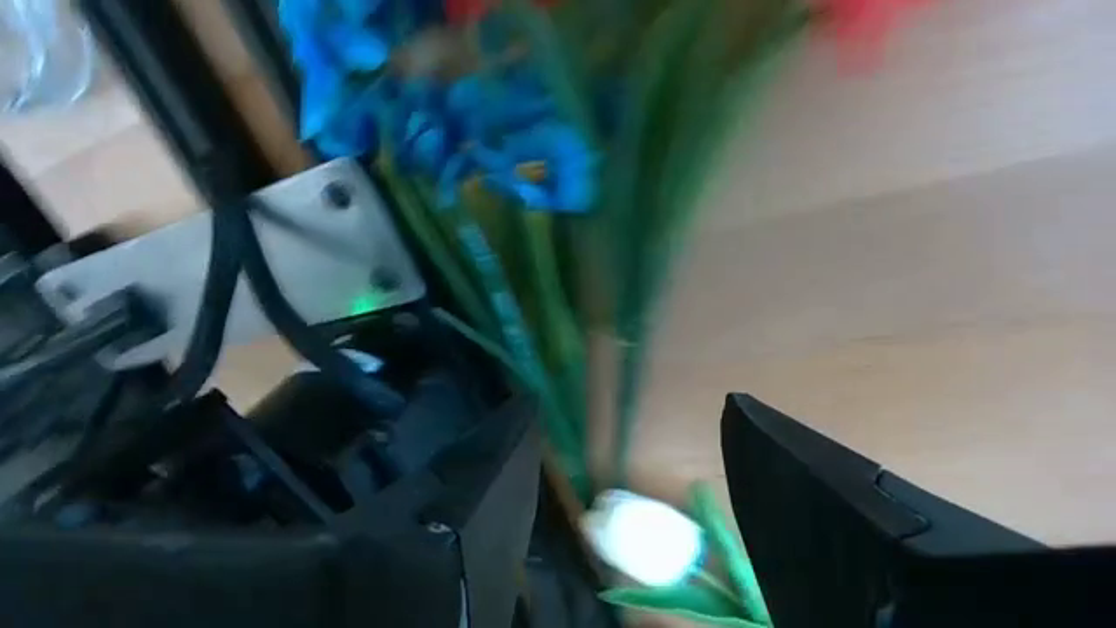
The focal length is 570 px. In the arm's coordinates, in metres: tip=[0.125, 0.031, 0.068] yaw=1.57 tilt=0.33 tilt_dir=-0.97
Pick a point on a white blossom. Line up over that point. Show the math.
White blossom: at (640, 534)
Spot straight below the gripper: (669, 248)
Error right in the picture ≈ 0.000 m
Error up in the picture ≈ -0.131 m
Picture right, in the arm's axes = (cos(yaw), sin(yaw)) = (cos(1.57), sin(1.57)) = (0.001, 1.000)
Picture up, in the arm's axes = (-sin(yaw), cos(yaw)) = (-1.000, 0.001)
Move = error right × picture right + error up × picture up = 0.000 × (0.001, 1.000) + (-0.131) × (-1.000, 0.001) = (0.131, 0.000) m
New position = tip + move = (0.125, 0.031) + (0.131, 0.000) = (0.256, 0.031) m
Distance to move = √(0.131² + 0.000²) = 0.131 m
Lined up before moving (within 0.02 m)? 0.131 ≥ 0.02, so no
